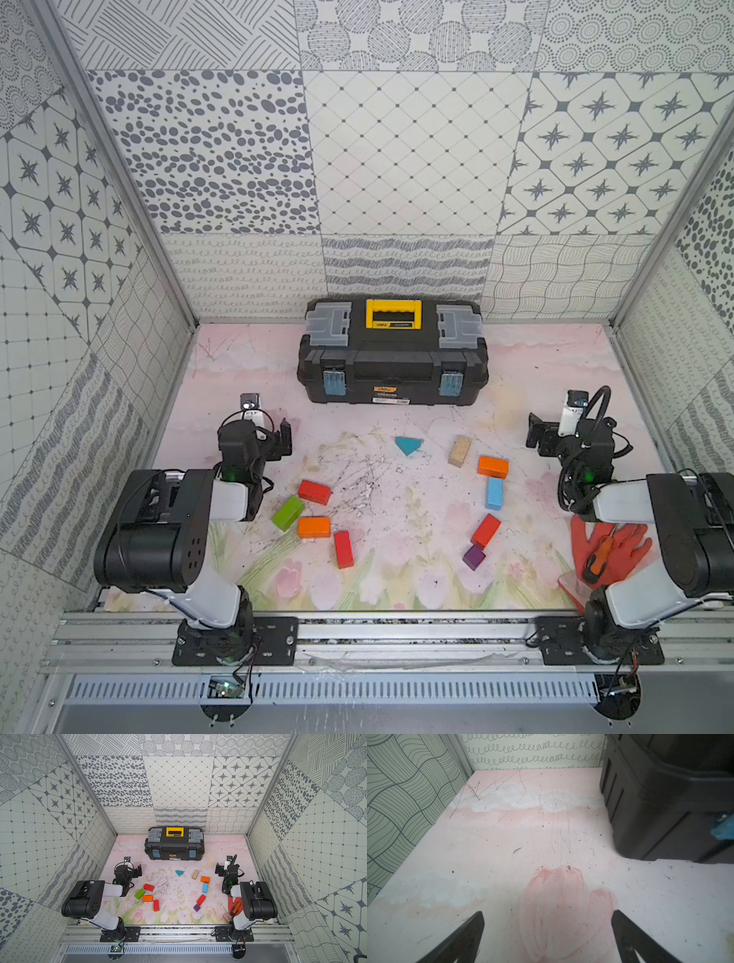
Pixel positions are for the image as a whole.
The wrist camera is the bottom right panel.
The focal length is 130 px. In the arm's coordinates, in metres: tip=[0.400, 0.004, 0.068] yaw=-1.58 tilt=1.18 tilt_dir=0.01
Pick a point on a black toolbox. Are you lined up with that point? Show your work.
Black toolbox: at (664, 803)
Going straight down, the gripper lands at: (551, 931)
Error right in the image ≈ 0.102 m
Error up in the image ≈ 0.073 m
Image right, in the arm's axes = (cos(yaw), sin(yaw)) = (cos(-1.58), sin(-1.58)) = (-0.009, -1.000)
Image up, in the arm's axes = (-sin(yaw), cos(yaw)) = (1.000, -0.009)
Move = error right * image right + error up * image up = 0.102 * (-0.009, -1.000) + 0.073 * (1.000, -0.009) = (0.072, -0.103) m
Target = tip + move = (0.400, 0.004) + (0.072, -0.103) = (0.472, -0.099) m
Distance to move = sqrt(0.072^2 + (-0.103)^2) = 0.126 m
Lined up (within 0.02 m)? 0.126 >= 0.02, so no
